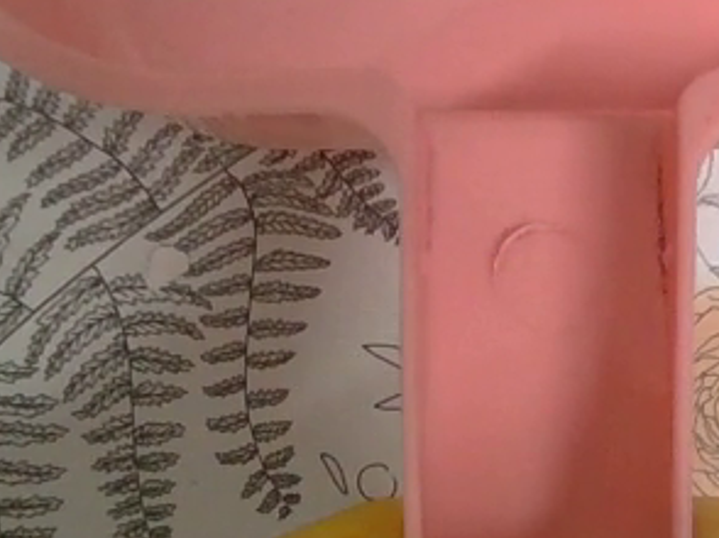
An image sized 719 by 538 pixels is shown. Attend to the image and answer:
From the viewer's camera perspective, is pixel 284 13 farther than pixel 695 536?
Yes

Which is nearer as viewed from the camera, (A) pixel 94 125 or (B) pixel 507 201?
(B) pixel 507 201

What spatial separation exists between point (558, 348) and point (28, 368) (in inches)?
4.04

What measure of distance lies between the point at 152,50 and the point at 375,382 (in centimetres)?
6.0

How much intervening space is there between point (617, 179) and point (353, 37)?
0.164 feet

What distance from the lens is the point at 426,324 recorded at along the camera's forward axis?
0.274 feet

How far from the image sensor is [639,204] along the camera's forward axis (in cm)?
8.1

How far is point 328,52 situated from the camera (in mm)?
121

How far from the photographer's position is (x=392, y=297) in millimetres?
152

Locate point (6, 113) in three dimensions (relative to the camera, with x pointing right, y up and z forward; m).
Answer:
(-0.056, 0.025, 0.162)

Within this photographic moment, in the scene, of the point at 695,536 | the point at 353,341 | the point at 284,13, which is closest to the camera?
the point at 695,536

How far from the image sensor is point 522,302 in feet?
0.270

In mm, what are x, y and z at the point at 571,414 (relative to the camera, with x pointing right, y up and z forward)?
(18, -13, 81)

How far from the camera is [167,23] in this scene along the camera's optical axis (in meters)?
0.124

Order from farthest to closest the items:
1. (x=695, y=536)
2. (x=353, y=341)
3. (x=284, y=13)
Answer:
(x=353, y=341) → (x=284, y=13) → (x=695, y=536)

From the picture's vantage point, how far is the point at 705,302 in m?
0.145

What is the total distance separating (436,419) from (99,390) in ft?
0.287

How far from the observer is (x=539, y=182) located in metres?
0.083

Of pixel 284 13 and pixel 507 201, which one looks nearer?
pixel 507 201

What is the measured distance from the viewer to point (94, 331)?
0.517 ft

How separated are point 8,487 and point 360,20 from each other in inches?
3.57

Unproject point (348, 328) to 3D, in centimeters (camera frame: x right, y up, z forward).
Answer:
(-0.1, -0.9, 15.2)

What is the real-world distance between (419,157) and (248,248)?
0.248 feet
